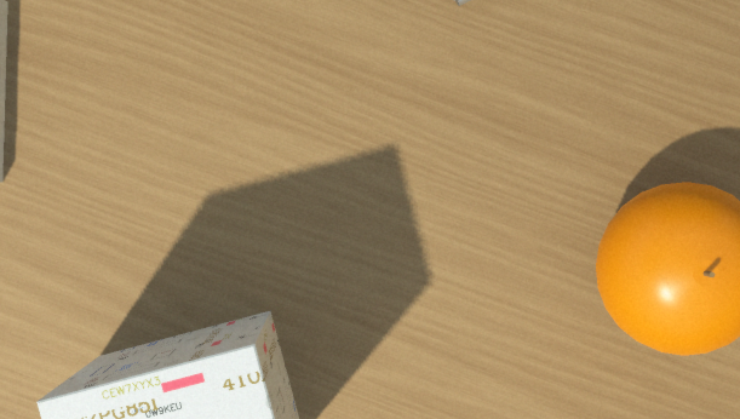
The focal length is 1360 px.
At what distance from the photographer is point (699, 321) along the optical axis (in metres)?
0.63

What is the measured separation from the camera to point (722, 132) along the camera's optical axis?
0.70 meters

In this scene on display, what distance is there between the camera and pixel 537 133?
27.39 inches

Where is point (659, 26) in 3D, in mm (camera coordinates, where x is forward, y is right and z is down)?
(697, 147, -93)

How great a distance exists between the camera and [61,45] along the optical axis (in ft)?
2.26

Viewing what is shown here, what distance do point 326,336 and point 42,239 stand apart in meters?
0.15

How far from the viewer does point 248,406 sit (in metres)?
0.54

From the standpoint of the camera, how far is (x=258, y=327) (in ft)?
2.01

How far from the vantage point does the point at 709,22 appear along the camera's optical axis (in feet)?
2.29

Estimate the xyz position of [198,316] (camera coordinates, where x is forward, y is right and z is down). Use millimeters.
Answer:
(692, -88, 55)

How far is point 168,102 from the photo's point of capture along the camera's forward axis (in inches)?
27.15

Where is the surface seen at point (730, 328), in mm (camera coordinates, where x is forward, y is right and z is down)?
(633, 167, 55)

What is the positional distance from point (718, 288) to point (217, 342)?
0.23 m

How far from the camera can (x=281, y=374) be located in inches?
25.55
